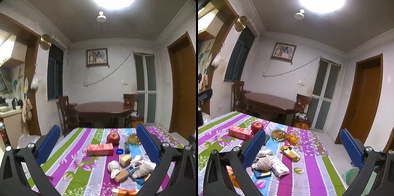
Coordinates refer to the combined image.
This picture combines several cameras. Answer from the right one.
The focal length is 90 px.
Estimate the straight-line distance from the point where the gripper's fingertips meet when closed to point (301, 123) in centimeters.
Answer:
160.9

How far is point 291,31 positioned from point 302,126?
2.398 metres

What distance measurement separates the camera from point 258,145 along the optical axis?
9.0 cm

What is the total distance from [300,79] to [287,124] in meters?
1.235

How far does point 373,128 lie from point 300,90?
1948 mm

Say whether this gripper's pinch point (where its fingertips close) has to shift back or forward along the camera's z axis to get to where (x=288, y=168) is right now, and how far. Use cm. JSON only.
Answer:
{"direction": "forward", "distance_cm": 16.3}

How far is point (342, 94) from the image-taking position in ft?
7.740

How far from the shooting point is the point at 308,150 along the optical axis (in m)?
0.453

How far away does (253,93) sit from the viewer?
1.841 m

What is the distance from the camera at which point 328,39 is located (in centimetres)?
199.4

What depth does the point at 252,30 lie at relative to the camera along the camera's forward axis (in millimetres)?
1772

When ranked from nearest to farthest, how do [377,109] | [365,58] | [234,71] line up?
1. [377,109]
2. [365,58]
3. [234,71]

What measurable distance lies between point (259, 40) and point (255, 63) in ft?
2.434

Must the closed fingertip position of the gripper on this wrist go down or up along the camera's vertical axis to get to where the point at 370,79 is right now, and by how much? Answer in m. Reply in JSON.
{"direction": "up", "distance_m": 0.473}

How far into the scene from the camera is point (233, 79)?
187.5 cm

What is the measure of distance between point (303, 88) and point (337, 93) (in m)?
1.016

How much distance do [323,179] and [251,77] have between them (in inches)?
106.99

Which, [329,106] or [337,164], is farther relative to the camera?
[329,106]

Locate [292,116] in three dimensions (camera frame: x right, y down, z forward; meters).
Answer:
(-0.087, 0.472, 2.390)

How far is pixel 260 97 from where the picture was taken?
1605mm

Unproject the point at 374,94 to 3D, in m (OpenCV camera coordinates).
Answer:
(1.538, -0.099, 1.361)

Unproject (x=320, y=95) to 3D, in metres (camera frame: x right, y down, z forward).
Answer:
(0.678, -0.065, 2.569)

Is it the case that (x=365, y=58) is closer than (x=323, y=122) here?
Yes

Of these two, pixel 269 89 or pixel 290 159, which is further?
pixel 269 89

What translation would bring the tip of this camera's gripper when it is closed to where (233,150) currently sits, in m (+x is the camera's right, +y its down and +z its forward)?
(-0.070, 0.003, -0.066)

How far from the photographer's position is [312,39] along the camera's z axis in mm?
2299

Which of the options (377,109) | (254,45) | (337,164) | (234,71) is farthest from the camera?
(254,45)
